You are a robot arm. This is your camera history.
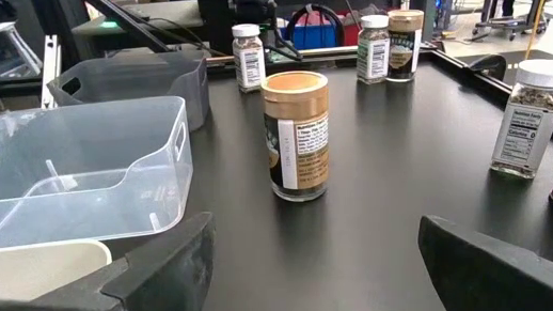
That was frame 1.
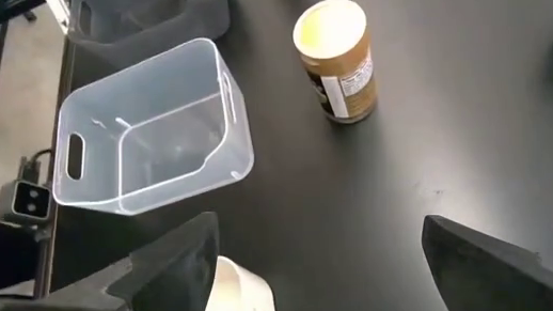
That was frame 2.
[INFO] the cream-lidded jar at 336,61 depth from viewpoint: 272mm
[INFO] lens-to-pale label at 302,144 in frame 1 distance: 306mm
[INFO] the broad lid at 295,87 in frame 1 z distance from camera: 291mm
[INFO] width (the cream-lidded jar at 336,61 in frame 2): 55mm
